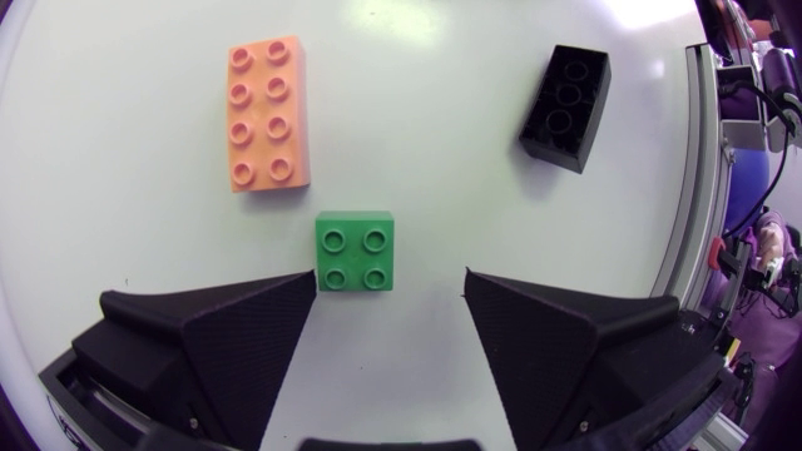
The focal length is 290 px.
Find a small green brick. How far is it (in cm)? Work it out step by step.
Location: (355, 251)
Edges: (355, 212), (355, 290)
Size in the image = 290 − 212 = 78 px
Real size ≈ 3.2 cm
Distance = focal length × real size ÷ size in the image = 290 × 3.2 ÷ 78 = 11.9 cm
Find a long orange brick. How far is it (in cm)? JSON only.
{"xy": [267, 113], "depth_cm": 10.1}
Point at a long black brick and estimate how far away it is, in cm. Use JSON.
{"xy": [567, 92], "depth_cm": 11.0}
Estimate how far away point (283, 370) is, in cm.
8.3
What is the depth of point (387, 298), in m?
0.14
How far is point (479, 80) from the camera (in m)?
0.13
